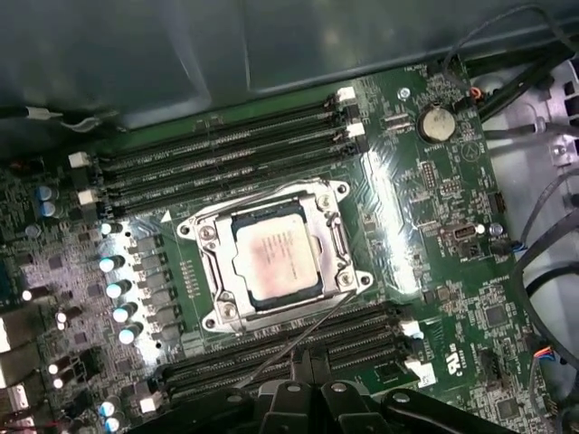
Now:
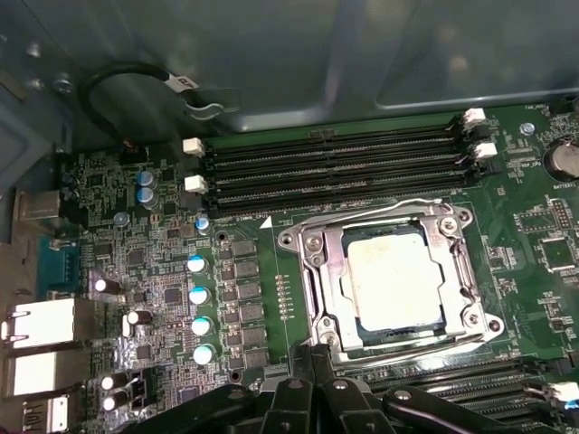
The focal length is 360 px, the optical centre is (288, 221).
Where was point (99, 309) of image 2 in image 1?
[34, 312]
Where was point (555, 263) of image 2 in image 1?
[420, 221]
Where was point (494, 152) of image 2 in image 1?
[361, 132]
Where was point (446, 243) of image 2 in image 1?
[323, 218]
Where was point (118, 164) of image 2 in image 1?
[17, 177]
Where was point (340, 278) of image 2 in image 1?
[232, 260]
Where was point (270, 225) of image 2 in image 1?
[169, 218]
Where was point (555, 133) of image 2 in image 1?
[430, 94]
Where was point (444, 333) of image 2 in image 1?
[321, 293]
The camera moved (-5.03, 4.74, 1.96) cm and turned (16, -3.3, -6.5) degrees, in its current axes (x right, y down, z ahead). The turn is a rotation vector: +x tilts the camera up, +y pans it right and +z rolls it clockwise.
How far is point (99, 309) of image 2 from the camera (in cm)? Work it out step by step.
Match in image 1: (34, 312)
Lens distortion: small
Corrected for the turn = (34, 312) rotated by (-16, 3.3, 6.5) degrees = (25, 392)
Parallax in y = 392 - 309 = 83 px
Pixels from centre = 392 - 221 = 171 px
Depth = (focal length * move down - pixels from centre * move ahead) / parallax = (360 * 4.74 - 171 * 1.96) / 83 = (1706.4 - 335.16) / 83 = 1371.24 / 83 = 16.5 cm
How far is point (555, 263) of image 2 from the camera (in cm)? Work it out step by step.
Match in image 1: (420, 221)
Lens distortion: small
Corrected for the turn = (420, 221) rotated by (-16, 3.3, 6.5) degrees = (444, 343)
Parallax in x = 444 - 555 = -111 px
Pixels from centre = 444 - 288 = 156 px
Depth = (focal length * move right - pixels from centre * move ahead) / parallax = (360 * (-5.03) - 156 * 1.96) / (-111) = (-1810.8 - 305.76) / (-111) = -2116.56 / (-111) = 19.1 cm
